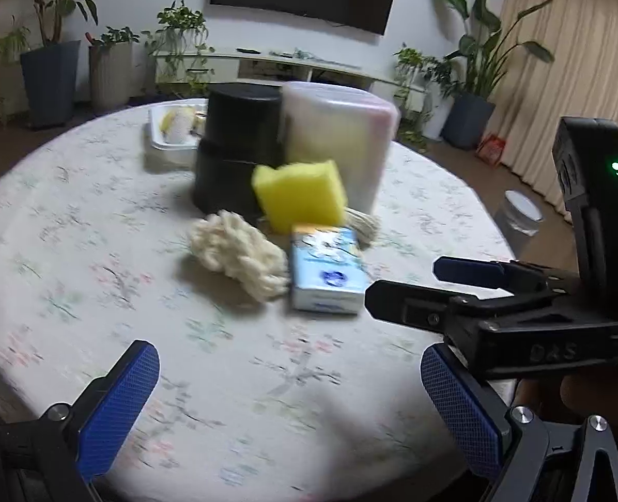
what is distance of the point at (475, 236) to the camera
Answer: approx. 381 millimeters
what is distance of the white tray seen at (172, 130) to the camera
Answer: approx. 374 millimeters
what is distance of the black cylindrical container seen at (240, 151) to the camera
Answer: approx. 255 millimeters
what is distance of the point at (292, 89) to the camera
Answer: approx. 269 millimeters
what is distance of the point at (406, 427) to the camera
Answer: approx. 164 millimeters
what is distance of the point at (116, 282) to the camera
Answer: approx. 202 millimeters
